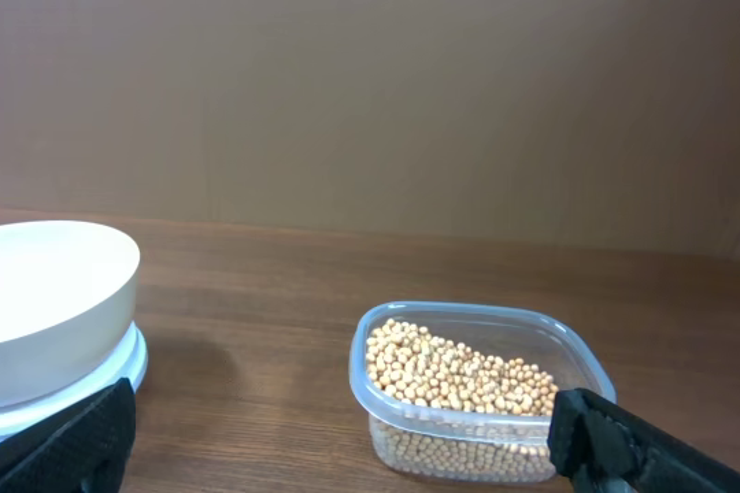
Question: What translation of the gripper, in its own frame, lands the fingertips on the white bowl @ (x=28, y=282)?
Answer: Left by 266 millimeters, down by 106 millimeters, forward by 242 millimeters

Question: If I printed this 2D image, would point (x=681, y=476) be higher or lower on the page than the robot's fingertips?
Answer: Lower

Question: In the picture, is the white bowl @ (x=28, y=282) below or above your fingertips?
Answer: Above

